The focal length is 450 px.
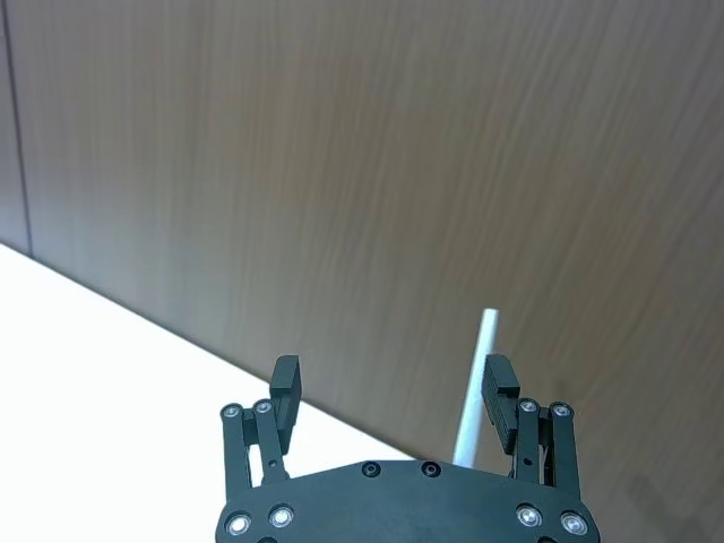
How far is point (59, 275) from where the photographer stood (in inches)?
21.29

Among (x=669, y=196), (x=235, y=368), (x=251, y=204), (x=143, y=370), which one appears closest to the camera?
(x=669, y=196)

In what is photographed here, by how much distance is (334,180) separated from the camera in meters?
0.350

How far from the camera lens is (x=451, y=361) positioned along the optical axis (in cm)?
35.7

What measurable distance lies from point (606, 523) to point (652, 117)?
0.986 ft

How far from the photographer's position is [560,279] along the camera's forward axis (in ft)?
0.990

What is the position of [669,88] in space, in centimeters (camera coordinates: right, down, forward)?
(17.0, -10.2, 24.5)

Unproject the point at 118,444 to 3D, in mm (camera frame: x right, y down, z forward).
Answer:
(-194, 136, 348)

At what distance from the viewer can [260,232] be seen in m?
0.396

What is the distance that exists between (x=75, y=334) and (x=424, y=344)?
0.357 meters

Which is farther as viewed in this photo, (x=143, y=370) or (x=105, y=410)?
(x=143, y=370)

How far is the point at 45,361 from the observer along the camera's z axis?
41.1 cm

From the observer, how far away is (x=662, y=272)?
0.274 metres

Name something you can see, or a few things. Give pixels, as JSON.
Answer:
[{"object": "white straw", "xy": [477, 379]}]

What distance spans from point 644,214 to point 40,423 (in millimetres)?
463

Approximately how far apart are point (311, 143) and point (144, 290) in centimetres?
27.5

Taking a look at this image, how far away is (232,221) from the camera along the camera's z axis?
0.406 m

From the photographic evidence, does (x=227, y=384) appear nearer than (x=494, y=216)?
No
